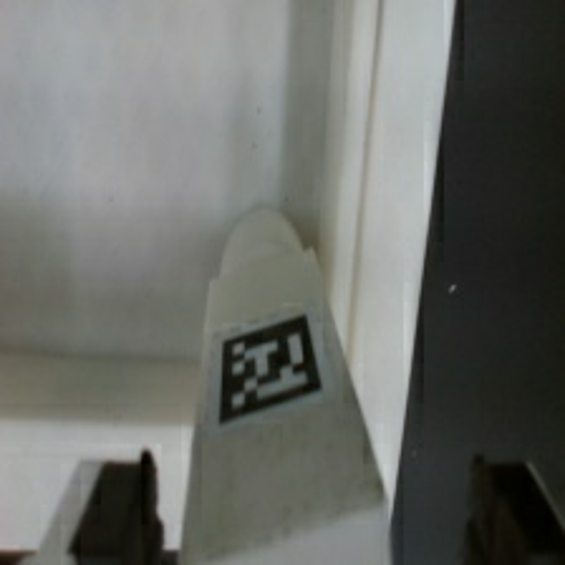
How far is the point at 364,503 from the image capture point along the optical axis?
0.06 m

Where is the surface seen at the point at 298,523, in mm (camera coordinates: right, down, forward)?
(2, 21, 61)

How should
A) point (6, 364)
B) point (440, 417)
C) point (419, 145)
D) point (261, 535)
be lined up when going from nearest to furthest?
point (261, 535)
point (419, 145)
point (6, 364)
point (440, 417)

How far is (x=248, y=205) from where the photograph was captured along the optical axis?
14.3cm

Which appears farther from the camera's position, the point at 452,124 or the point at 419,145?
the point at 452,124

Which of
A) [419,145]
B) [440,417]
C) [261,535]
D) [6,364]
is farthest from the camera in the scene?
[440,417]

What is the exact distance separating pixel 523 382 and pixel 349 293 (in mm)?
98

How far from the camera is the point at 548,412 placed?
0.580 ft

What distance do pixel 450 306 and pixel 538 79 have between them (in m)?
0.06

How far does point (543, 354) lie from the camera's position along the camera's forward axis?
6.73 inches

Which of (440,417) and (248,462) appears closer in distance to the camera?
(248,462)

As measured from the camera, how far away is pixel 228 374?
84mm

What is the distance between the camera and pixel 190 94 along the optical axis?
0.13 m

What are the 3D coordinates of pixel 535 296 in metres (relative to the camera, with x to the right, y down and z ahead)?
(0.103, 0.004, 0.165)

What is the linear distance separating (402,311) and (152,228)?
87 millimetres

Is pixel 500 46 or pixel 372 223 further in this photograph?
pixel 500 46

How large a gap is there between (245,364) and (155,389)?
6.6 cm

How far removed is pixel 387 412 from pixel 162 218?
8.6cm

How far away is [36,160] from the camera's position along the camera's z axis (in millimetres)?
132

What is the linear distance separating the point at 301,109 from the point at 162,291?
0.203 ft

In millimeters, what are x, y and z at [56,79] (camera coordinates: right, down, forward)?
(-74, -36, 129)

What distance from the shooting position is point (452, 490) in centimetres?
17.8

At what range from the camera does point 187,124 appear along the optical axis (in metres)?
0.14
